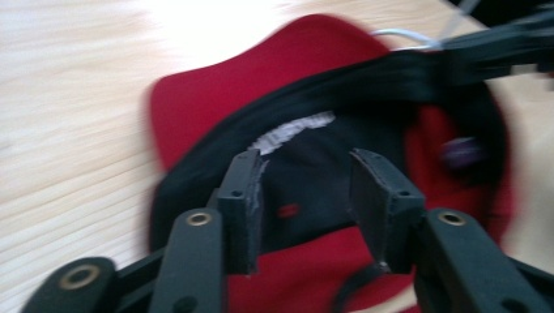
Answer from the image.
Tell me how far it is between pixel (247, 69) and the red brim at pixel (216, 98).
0.047m
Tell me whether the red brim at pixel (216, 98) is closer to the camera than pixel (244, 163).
nope
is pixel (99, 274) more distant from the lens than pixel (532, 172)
nope
